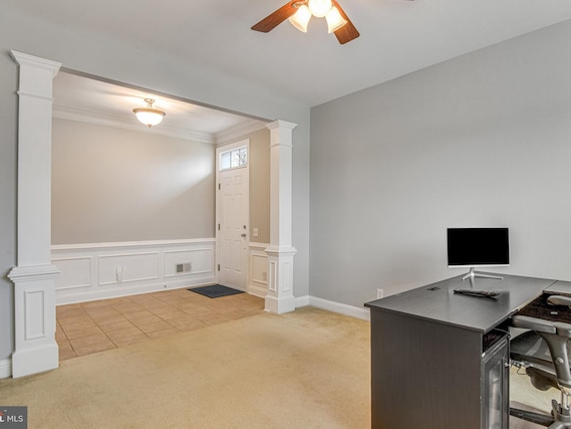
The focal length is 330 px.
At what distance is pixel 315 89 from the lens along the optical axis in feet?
13.1

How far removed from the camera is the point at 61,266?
4.60 m

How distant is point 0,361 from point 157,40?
282cm

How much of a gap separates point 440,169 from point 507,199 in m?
0.65

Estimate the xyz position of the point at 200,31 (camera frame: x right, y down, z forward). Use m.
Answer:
(-0.71, -1.51, 2.74)

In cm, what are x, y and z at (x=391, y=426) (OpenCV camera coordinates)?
(54, 108, 170)

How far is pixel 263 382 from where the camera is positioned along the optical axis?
8.15ft

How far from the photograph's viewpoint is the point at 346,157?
4153 millimetres

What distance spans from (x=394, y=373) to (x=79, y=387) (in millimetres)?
2200

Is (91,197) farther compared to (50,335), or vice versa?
(91,197)

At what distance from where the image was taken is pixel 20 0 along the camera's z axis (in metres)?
2.33

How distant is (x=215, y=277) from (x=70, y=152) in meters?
3.10

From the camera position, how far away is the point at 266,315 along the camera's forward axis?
162 inches

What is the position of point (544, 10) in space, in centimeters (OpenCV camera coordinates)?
(190, -150, 248)

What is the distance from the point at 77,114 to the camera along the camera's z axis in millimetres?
4665

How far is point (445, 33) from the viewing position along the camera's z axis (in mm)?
2783

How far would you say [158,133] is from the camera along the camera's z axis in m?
5.51

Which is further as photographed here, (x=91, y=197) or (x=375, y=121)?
(x=91, y=197)

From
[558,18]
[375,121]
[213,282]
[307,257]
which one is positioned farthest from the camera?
[213,282]

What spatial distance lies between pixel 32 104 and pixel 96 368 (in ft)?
7.07

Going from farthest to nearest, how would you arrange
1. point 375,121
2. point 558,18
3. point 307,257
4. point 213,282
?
point 213,282 → point 307,257 → point 375,121 → point 558,18

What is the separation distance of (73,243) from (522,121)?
549cm
